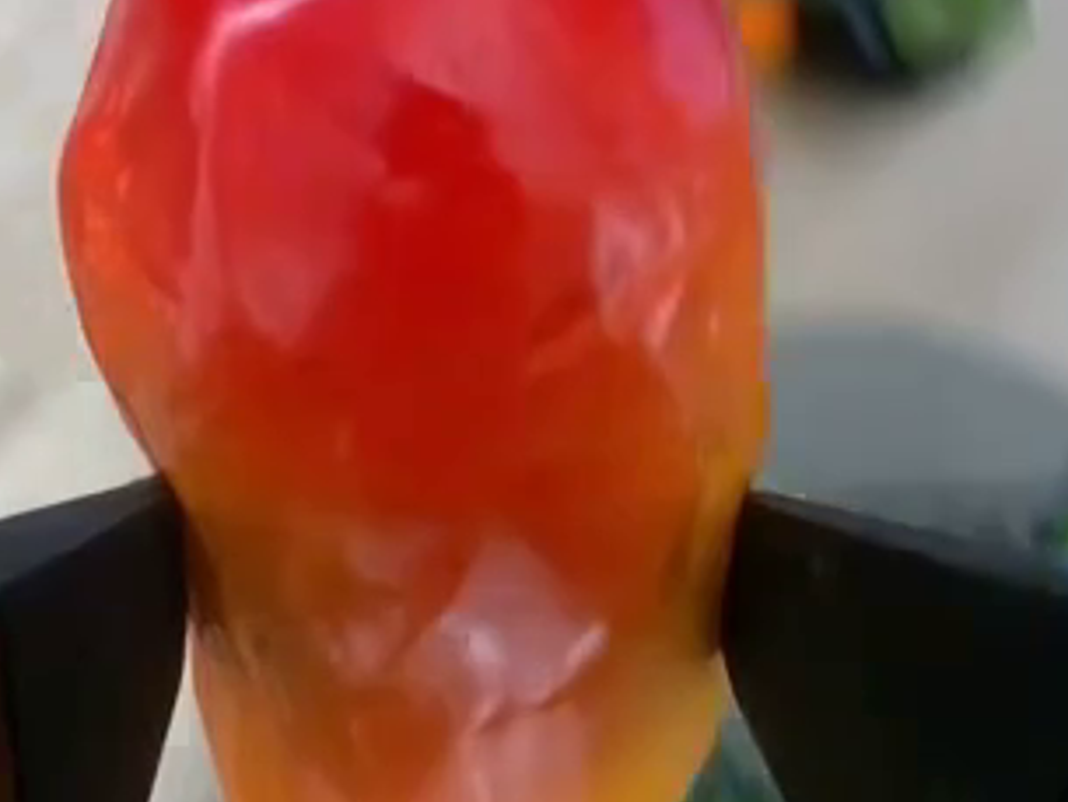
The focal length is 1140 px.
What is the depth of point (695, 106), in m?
0.099
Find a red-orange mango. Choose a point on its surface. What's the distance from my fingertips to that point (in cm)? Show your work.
Where the fingertips would meet: at (471, 549), depth ≈ 11.0 cm
Red-orange mango: at (425, 306), depth ≈ 9.6 cm
Forward = object depth − fingertip depth = 9.6 − 11.0 = -1.4 cm
Right of the fingertips ≈ -0.5 cm
Down from the fingertips ≈ -2.3 cm
Distance = √(forward² + right² + down²) = √((-1.4)² + (-0.5)² + (-2.3)²) = 2.7 cm
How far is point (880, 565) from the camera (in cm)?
8.4
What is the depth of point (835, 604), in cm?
8.9
